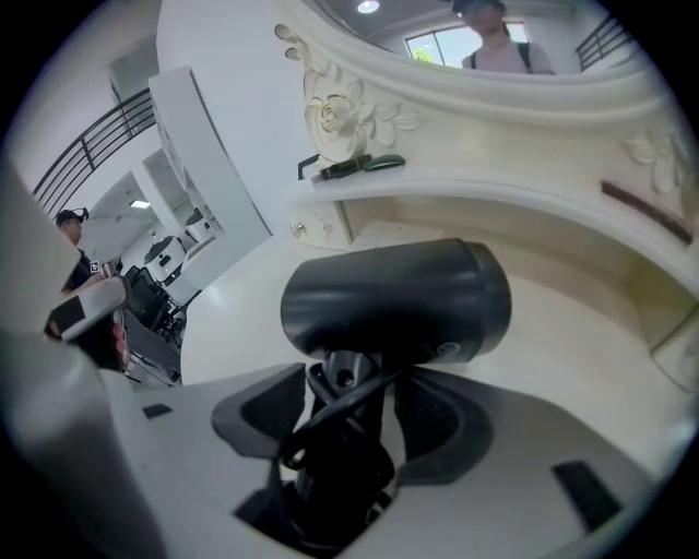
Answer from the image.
Of the two, the surface at x=273, y=275 and the surface at x=490, y=192, which one is farther back?
=> the surface at x=273, y=275
Of the two, the surface at x=282, y=182 and the surface at x=218, y=264, which one is farther back?
=> the surface at x=218, y=264
Of the two, the surface at x=335, y=138 and the surface at x=419, y=290, which one is farther back?
=> the surface at x=335, y=138
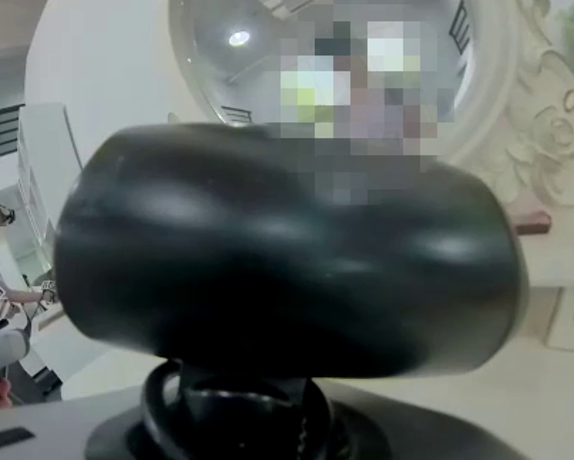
Of the two, the surface at x=148, y=288 and the surface at x=138, y=76, which one is farther back?
=> the surface at x=138, y=76
Of the two, the surface at x=218, y=116 and the surface at x=224, y=192, which one is farther back?
=> the surface at x=218, y=116
